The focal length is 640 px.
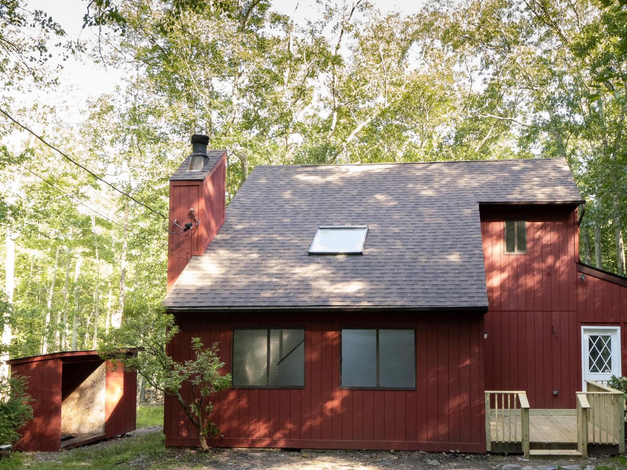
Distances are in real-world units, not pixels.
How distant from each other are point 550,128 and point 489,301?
35.5 feet

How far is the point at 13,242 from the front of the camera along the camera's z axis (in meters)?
22.4

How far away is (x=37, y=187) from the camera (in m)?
22.4

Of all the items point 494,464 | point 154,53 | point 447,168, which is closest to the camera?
point 494,464

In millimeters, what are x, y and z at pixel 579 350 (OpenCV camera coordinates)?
(5271, 2293, 12181)

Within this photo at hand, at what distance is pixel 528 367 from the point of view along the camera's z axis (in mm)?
12281

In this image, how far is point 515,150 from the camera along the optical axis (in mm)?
25905

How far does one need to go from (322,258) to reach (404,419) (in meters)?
3.22

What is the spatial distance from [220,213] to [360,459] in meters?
5.74

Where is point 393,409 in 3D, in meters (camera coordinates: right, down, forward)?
(1.35, 2.91, 10.59)

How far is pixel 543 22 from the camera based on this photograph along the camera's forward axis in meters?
18.2

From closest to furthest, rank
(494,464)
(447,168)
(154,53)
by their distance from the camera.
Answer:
(494,464), (447,168), (154,53)

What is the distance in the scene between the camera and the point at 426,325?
10.6 m

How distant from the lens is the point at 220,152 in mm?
13647

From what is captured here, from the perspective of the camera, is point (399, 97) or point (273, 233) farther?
point (399, 97)

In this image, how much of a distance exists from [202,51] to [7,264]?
8.99 m

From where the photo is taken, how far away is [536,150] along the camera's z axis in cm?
2506

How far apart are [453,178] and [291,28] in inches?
364

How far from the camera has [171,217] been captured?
486 inches

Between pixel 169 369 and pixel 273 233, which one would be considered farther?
pixel 273 233

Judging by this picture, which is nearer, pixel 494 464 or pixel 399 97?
pixel 494 464

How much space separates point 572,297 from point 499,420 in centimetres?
330

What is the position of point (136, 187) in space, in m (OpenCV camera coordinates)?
(-6.34, -1.72, 24.36)
